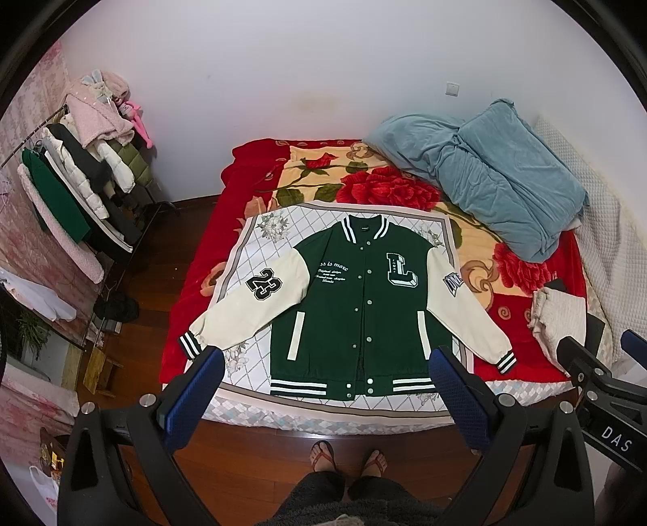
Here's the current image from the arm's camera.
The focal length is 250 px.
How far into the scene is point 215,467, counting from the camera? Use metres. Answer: About 0.765 meters from the camera.
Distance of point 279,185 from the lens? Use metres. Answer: Depth: 1.109 meters.
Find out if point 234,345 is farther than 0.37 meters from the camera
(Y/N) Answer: Y
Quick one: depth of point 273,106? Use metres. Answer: Looks like 1.199 meters.
